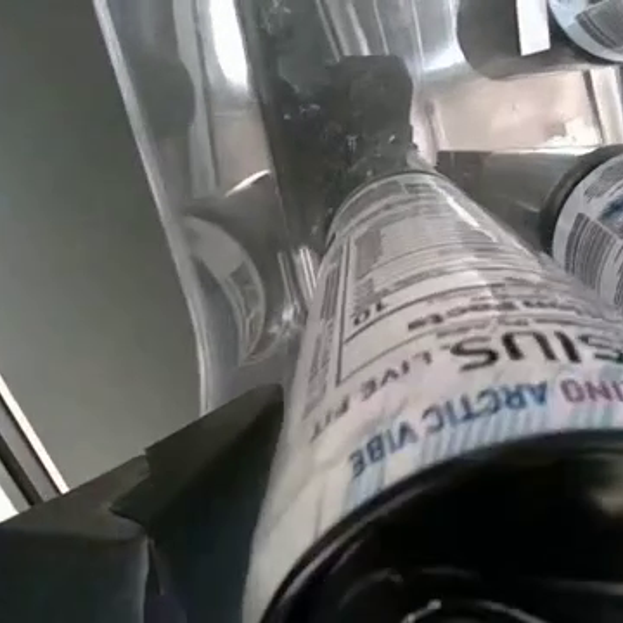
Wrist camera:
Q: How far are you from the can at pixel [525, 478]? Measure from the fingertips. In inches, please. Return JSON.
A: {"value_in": 2.4}
